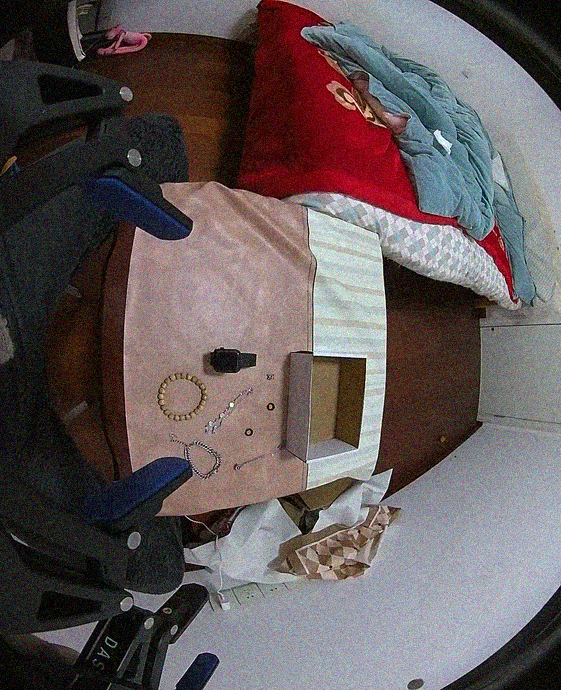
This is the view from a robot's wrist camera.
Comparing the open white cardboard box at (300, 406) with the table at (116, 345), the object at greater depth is the open white cardboard box.
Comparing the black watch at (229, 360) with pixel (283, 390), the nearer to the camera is the black watch at (229, 360).
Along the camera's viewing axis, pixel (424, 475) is 50.8 inches out.
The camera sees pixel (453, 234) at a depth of 27.3 inches.
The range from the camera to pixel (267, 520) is 31.1 inches.
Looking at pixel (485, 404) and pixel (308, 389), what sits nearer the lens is pixel (308, 389).
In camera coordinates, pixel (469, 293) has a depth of 67.9 inches.
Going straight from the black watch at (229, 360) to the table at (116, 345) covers 6.8 inches.
